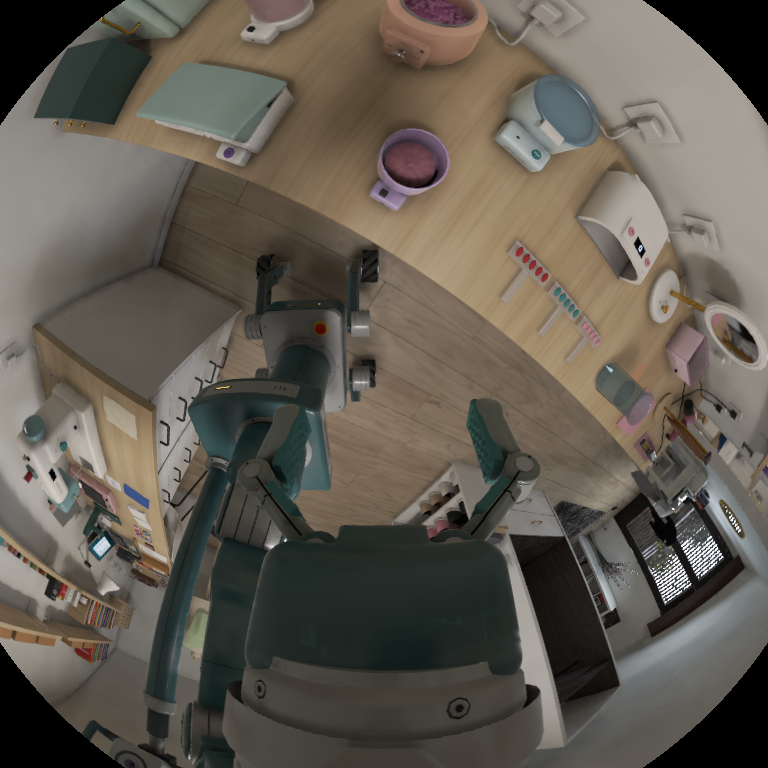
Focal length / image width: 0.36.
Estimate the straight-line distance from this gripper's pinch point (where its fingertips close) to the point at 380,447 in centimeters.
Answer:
164.3

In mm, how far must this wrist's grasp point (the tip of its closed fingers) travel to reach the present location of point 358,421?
1492

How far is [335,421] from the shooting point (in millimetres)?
1580

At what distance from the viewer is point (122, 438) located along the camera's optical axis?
58.0 centimetres

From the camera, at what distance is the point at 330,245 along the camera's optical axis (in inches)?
42.13

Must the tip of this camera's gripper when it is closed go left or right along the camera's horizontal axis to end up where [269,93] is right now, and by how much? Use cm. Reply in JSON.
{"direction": "left", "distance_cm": 15.0}

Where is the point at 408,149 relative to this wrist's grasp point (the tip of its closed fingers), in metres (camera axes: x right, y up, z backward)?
(0.032, 0.337, -0.170)

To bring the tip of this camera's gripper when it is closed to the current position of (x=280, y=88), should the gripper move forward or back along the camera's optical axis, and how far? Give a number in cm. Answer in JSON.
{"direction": "forward", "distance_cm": 7.9}

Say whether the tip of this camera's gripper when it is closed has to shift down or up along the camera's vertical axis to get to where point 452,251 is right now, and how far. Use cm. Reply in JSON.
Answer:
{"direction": "up", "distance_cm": 22.7}

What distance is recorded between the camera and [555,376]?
55.6 centimetres

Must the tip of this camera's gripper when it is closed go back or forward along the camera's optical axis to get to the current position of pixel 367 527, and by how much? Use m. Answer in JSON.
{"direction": "back", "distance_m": 0.059}

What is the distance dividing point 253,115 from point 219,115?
0.048 meters

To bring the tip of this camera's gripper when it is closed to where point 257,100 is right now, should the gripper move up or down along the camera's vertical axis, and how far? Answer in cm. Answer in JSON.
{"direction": "up", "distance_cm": 37.6}

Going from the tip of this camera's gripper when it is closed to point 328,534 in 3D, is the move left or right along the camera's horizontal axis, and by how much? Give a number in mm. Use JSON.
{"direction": "left", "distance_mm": 17}

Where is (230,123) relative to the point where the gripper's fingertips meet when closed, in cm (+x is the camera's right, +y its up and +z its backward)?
(-19.2, 33.7, -8.0)

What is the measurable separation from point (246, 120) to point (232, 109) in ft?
0.111

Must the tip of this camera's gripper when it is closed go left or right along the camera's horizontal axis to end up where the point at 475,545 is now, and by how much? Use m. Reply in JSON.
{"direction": "right", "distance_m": 0.019}

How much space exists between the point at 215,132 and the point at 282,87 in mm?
109

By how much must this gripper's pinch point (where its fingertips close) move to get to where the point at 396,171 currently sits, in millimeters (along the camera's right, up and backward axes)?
(16, 307, -188)

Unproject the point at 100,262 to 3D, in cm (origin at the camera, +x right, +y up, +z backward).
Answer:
(-105.7, 45.3, -57.8)
